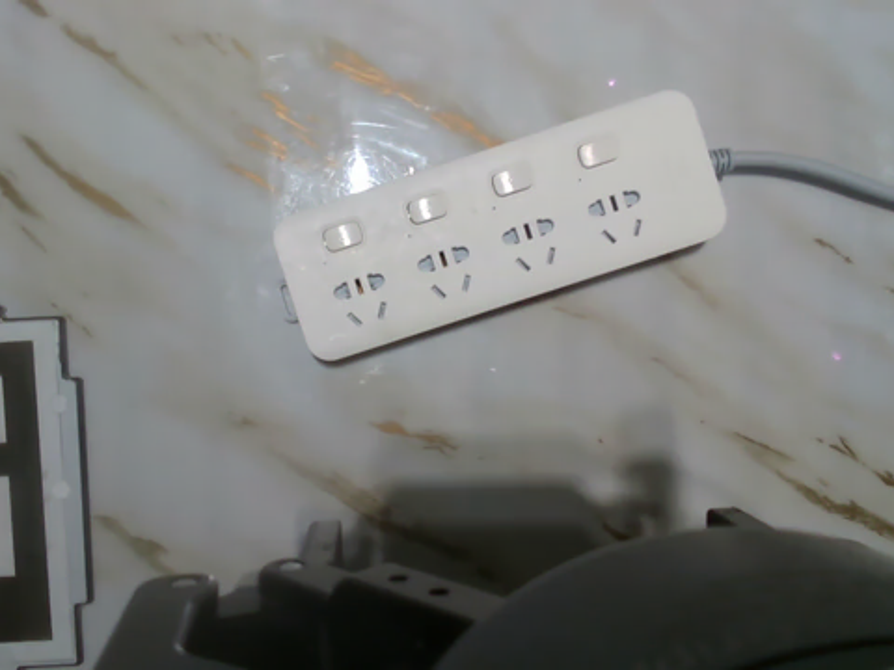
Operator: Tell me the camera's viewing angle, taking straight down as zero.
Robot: about 5 degrees
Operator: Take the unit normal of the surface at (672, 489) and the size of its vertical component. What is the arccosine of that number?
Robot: about 0 degrees
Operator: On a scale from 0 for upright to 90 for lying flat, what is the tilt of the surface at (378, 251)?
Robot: about 89 degrees
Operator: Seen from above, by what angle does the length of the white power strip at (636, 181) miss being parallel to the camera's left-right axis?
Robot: about 18 degrees
